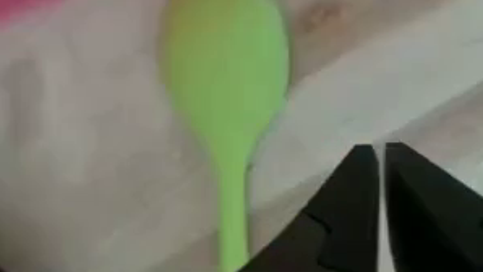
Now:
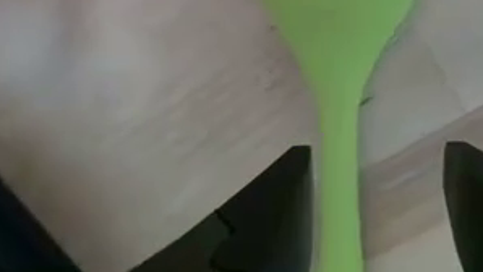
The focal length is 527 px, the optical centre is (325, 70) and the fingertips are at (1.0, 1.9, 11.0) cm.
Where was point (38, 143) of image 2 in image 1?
out of view
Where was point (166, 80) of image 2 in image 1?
[100, 155]
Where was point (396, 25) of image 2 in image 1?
[270, 114]
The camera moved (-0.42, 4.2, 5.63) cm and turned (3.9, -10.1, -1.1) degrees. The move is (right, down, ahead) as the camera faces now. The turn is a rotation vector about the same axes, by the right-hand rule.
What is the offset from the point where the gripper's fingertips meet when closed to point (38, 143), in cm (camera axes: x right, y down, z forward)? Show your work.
Match in image 1: out of view, so can't triangulate
Depth ≈ 16.3 cm
Right of the camera = (x - centre x) × depth / focal length = (38 - 325) × 16.3 / 527 = -8.9 cm
Down from the camera = (y - centre y) × depth / focal length = (143 - 70) × 16.3 / 527 = 2.3 cm
From the fingertips = (right, down, depth) - fingertips = (-8.9, 2.3, 16.3) - (1.0, 1.9, 11.0) = (-9.9, 0.4, 5.3) cm
Between the fingers? no
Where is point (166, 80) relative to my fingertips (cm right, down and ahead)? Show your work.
Match in image 1: (100, 155)
Lens distortion: small
Without the rotation = (100, 155) rotated by (-3.9, 10.1, 1.1) degrees = (199, 183)
Disparity in y = 183 - 80 = 103 px
Pixels from centre = 183 - 70 = 113 px
Depth = (focal length × move down - pixels from centre × move ahead) / disparity = (527 × 4.2 - 113 × 5.63) / 103 = (2213.4 - 636.19) / 103 = 1577.21 / 103 = 15.3 cm
Right of the camera = (x - centre x) × depth / focal length = (166 - 325) × 15.3 / 527 = -4.6 cm
Down from the camera = (y - centre y) × depth / focal length = (80 - 70) × 15.3 / 527 = 0.3 cm
From the fingertips = (right, down, depth) - fingertips = (-4.6, 0.3, 15.3) - (1.0, 1.9, 11.0) = (-5.6, -1.6, 4.3) cm
Between the fingers? no
